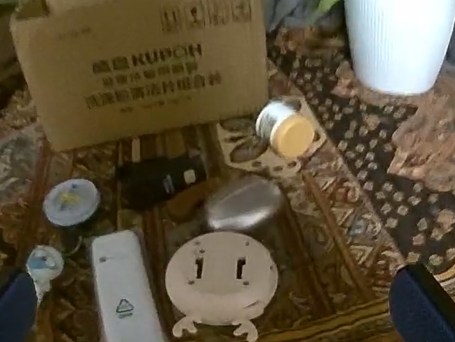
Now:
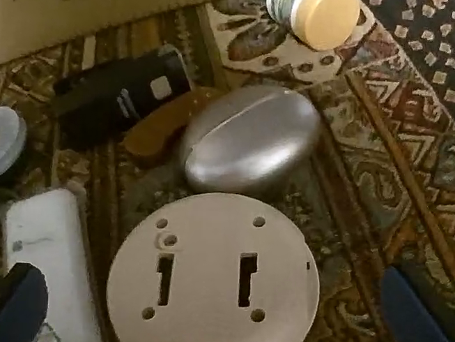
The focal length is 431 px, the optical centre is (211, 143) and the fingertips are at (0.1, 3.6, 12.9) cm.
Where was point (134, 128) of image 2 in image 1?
[172, 199]
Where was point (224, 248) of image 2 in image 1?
[229, 254]
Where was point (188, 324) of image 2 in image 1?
[210, 288]
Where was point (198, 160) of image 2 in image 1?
[212, 217]
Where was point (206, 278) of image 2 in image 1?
[220, 267]
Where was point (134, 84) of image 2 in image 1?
[173, 173]
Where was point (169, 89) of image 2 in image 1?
[194, 177]
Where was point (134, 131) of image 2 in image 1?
[172, 201]
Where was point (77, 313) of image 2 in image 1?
[142, 295]
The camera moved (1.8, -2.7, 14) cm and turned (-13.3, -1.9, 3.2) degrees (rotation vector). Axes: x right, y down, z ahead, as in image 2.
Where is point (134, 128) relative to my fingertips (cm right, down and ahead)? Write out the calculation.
Same point in image 1: (172, 199)
Lens distortion: small
With the camera's turn undone = (172, 199) rotated by (13.3, 1.9, -3.2) degrees = (187, 100)
Parallax in x = 187 - 134 = 53 px
Pixels from centre = 187 - 211 = -24 px
Depth = (focal length * move right - pixels from centre * move ahead) / parallax = (431 * 1.8 - (-24) * 14) / 53 = (775.8 - (-336)) / 53 = 1111.8 / 53 = 21.0 cm
Right of the camera = (x - centre x) * depth / focal length = (134 - 211) * 21.0 / 431 = -3.8 cm
Down from the camera = (y - centre y) * depth / focal length = (128 - 143) * 21.0 / 431 = -0.7 cm
Offset = (right, down, depth) - fingertips = (-3.8, -0.7, 21.0) - (0.1, 3.6, 12.9) = (-3.9, -4.3, 8.1) cm
Would closing now pinch that exact spot? no
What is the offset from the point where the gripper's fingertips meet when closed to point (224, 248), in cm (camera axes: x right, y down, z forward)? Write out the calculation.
Same point in image 1: (229, 254)
Lens distortion: small
With the camera's turn undone = (229, 254) rotated by (13.3, 1.9, -3.2) degrees = (246, 150)
Parallax in y = 150 - 248 = -98 px
Pixels from centre = 150 - 143 = 7 px
Depth = (focal length * move down - pixels from centre * move ahead) / parallax = (431 * (-2.7) - 7 * 14) / (-98) = (-1163.7 - 98) / (-98) = -1261.7 / (-98) = 12.9 cm
Right of the camera = (x - centre x) * depth / focal length = (224 - 211) * 12.9 / 431 = 0.4 cm
Down from the camera = (y - centre y) * depth / focal length = (248 - 143) * 12.9 / 431 = 3.1 cm
Offset = (right, down, depth) - fingertips = (0.4, 3.1, 12.9) - (0.1, 3.6, 12.9) = (0.3, -0.5, 0.0) cm
Would closing now pinch that exact spot? yes
